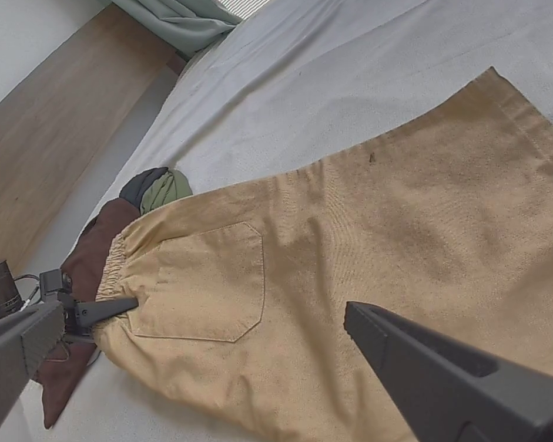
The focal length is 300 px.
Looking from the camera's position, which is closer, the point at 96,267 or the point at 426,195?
the point at 426,195

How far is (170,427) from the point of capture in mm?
268

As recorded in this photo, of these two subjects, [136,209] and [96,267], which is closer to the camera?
[96,267]

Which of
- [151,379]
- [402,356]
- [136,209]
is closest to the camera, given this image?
[402,356]

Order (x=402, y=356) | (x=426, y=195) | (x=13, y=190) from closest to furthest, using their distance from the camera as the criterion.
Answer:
(x=402, y=356) < (x=426, y=195) < (x=13, y=190)

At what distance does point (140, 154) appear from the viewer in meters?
0.854

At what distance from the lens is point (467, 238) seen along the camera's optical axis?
0.195 m

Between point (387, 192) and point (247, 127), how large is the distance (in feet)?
1.057

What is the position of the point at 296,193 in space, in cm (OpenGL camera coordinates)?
(1.9, 2.5, -29.1)

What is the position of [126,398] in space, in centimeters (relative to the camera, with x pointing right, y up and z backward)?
(-16.7, -22.7, -32.6)

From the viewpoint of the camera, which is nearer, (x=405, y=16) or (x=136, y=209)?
(x=405, y=16)

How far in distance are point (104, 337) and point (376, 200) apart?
0.310 m

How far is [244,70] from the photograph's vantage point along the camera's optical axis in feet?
2.214

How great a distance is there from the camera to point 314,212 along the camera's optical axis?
26.5cm

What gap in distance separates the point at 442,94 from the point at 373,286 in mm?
195

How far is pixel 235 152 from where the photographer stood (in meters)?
0.484

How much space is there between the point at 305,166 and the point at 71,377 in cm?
47.0

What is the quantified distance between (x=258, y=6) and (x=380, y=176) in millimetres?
1161

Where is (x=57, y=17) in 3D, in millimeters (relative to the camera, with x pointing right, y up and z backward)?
(-865, 803, -833)

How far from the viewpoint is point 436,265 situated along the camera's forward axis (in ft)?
0.657

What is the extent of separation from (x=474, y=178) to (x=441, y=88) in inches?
4.72

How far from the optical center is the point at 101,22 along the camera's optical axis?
3.134ft

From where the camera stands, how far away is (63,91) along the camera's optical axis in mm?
838
